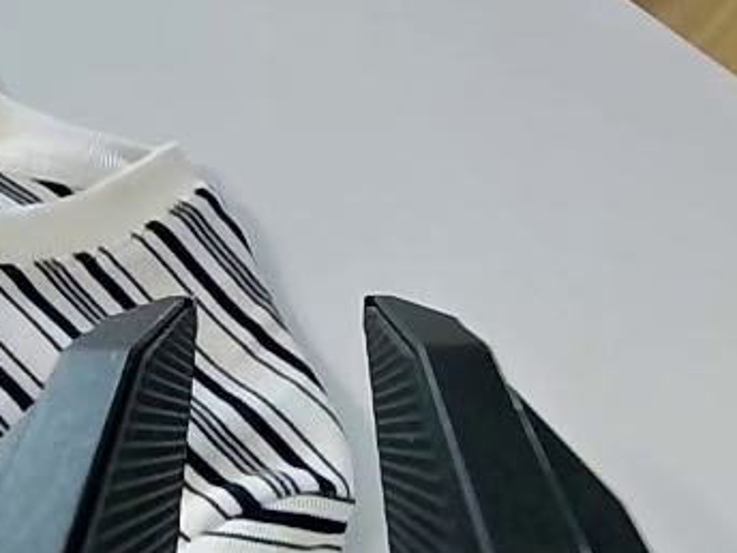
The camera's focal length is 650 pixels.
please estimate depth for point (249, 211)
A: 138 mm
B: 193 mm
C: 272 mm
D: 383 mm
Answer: B
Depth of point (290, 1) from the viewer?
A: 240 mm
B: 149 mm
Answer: A
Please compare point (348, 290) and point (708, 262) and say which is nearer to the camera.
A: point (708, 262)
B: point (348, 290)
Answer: B
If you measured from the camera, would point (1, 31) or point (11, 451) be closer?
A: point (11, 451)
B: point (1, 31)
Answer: A
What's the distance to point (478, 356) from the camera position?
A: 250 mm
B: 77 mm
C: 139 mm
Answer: B
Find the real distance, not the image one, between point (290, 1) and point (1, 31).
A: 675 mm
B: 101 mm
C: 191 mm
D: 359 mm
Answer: B
